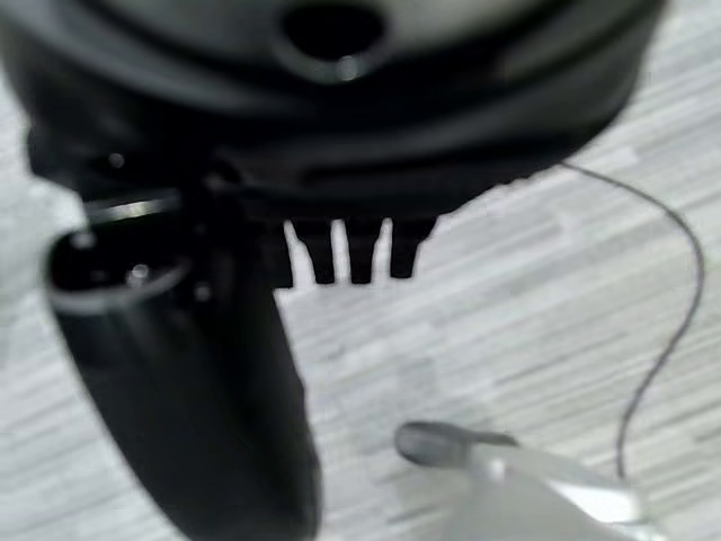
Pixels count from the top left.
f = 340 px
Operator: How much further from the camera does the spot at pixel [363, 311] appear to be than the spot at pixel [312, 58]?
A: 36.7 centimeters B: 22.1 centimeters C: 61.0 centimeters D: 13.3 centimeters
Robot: C
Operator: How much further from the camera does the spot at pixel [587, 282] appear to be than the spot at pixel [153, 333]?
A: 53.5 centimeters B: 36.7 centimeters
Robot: A
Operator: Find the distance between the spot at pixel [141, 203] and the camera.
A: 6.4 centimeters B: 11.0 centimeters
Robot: A
